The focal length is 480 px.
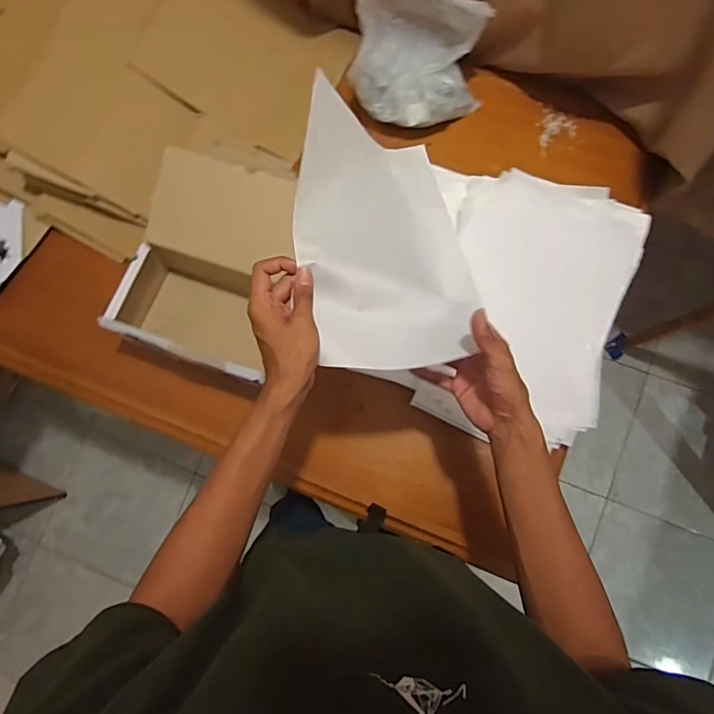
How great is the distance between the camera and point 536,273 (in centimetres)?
72.2

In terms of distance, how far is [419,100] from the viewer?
0.78 meters

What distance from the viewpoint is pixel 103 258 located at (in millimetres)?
834

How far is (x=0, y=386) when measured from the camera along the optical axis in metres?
1.61

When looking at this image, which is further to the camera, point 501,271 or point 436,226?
point 501,271

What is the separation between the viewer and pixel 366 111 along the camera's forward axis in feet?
2.64

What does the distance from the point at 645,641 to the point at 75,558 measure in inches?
71.34

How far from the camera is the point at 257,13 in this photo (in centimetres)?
85.3

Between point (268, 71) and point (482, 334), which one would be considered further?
point (268, 71)

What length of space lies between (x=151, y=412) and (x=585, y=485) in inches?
51.59

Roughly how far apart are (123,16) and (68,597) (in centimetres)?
164.9

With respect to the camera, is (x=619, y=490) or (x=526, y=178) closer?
(x=526, y=178)

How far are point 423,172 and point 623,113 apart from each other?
40.0 cm

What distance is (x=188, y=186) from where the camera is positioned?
2.337 ft

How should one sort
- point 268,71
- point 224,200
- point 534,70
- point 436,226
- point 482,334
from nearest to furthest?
1. point 482,334
2. point 436,226
3. point 224,200
4. point 534,70
5. point 268,71

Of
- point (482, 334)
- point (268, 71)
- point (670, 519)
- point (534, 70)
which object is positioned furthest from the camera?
point (670, 519)

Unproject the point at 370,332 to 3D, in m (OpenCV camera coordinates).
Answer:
(0.014, -0.026, 0.514)

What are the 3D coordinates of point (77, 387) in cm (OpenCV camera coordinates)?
(-49.8, 5.5, 83.2)

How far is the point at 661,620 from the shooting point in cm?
141.2

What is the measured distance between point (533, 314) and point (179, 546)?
578 mm

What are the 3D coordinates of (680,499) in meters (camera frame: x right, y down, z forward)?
(0.954, 0.422, 1.416)

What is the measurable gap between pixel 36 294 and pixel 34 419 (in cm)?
96.9

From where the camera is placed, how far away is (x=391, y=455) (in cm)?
75.2
